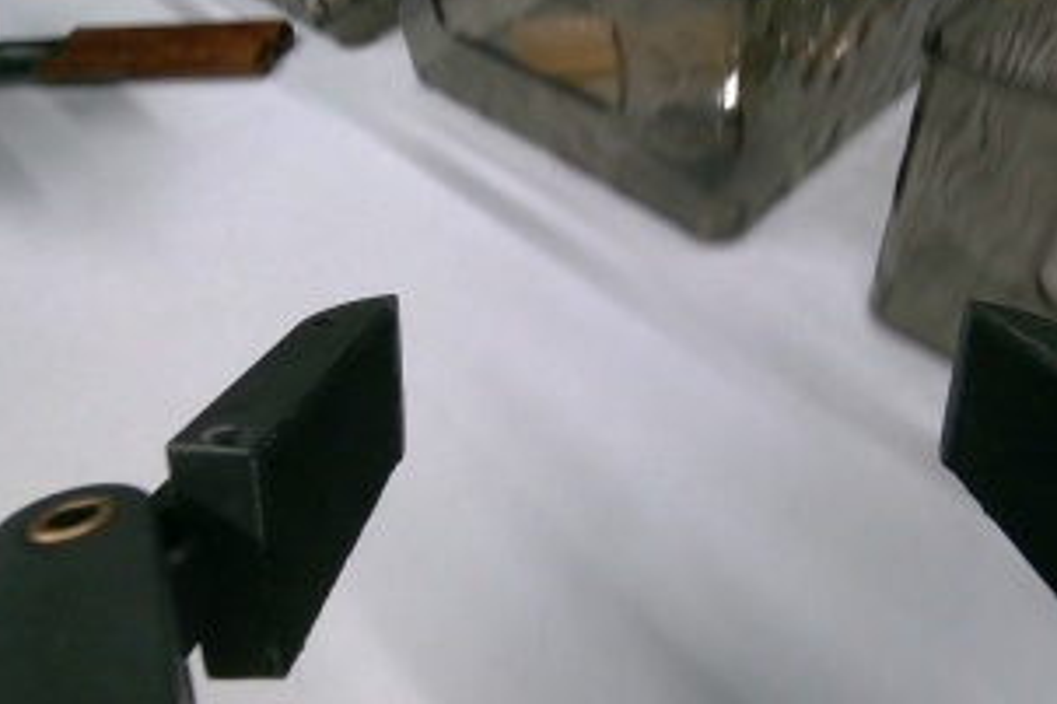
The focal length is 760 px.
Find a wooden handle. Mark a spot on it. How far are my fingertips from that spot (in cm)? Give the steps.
Where the fingertips would meet: at (657, 328), depth: about 11.2 cm
Wooden handle: at (162, 47), depth: about 30.7 cm
Forward = object depth - fingertip depth = 30.7 - 11.2 = 19.5 cm
Right of the fingertips: about -18.5 cm
Down from the fingertips: about -10.3 cm
Distance = sqrt(forward^2 + right^2 + down^2) = sqrt(19.5^2 + (-18.5)^2 + (-10.3)^2) = 28.8 cm
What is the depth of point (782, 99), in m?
0.196
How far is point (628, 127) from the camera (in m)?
0.210
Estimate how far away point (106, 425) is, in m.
0.193
